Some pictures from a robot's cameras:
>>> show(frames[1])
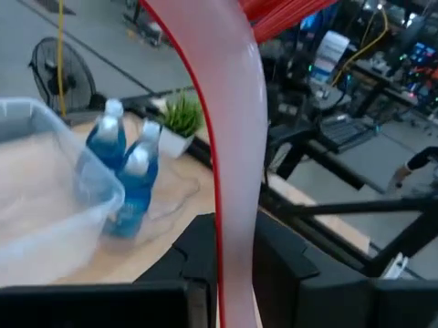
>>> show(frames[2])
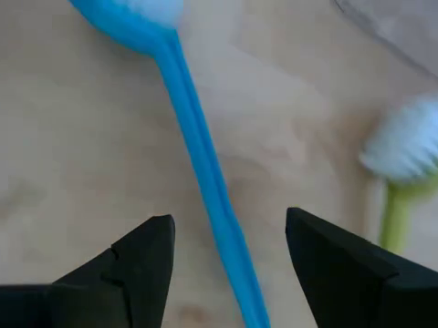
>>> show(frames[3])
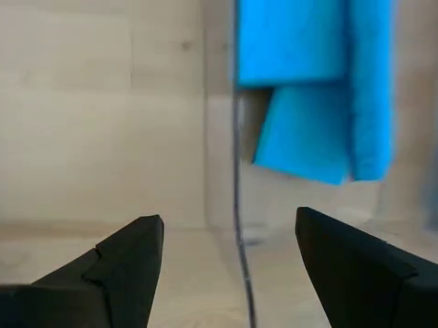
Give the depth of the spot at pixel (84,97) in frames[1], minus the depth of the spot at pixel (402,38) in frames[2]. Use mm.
1627
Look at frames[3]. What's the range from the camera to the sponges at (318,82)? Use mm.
166
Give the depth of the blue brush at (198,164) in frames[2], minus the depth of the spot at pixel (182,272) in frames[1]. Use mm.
75
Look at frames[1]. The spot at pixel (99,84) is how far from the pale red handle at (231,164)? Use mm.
2916
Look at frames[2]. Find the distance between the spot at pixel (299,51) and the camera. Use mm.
143
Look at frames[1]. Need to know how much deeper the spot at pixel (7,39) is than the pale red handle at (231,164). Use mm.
2545
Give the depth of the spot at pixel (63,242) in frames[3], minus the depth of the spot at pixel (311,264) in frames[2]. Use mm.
93
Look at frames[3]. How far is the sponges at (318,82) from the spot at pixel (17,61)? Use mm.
175
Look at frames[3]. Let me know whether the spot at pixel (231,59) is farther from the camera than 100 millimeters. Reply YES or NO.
YES
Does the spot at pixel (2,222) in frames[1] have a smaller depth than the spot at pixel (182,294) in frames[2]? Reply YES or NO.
NO
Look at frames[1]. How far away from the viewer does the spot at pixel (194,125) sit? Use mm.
695
